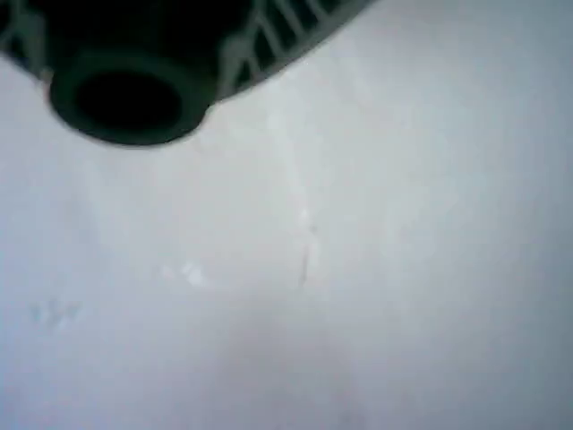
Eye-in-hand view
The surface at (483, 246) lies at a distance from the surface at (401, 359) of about 0.082 m.
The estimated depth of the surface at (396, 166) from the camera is 0.210 m.
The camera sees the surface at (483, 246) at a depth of 0.221 m.
